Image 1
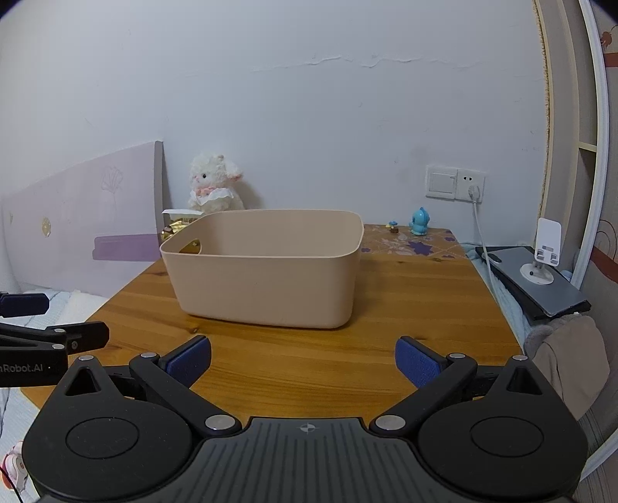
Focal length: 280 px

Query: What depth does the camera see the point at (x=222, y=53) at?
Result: 0.651 m.
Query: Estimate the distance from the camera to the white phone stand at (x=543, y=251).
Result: 0.483 m.
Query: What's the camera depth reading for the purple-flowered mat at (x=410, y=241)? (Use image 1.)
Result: 0.673 m.
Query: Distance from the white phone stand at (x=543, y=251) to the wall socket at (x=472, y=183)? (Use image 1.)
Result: 0.290 m.
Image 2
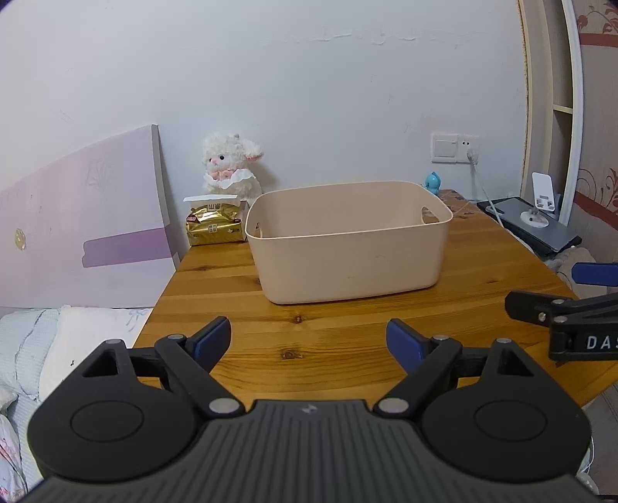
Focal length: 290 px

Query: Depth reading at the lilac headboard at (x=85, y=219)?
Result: 0.747 m.
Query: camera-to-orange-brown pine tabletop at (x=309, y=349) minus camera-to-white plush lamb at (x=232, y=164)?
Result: -0.327 m.
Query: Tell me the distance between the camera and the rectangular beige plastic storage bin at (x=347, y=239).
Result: 0.351 m.
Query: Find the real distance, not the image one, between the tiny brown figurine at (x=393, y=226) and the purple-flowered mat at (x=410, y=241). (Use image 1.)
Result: 0.071 m.
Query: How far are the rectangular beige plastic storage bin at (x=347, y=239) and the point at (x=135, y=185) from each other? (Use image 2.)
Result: 0.696 m.
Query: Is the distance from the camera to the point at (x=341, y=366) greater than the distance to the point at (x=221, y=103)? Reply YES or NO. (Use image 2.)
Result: NO.
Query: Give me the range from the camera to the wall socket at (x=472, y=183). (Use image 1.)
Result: 0.681 m.
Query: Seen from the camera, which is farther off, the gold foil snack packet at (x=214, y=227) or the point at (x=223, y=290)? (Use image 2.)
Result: The gold foil snack packet at (x=214, y=227).
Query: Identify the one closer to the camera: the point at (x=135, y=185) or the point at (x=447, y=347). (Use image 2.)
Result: The point at (x=447, y=347).
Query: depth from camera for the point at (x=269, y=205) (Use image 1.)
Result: 0.823 m.
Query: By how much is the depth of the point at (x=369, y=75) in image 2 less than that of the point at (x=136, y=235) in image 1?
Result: 0.159 m.
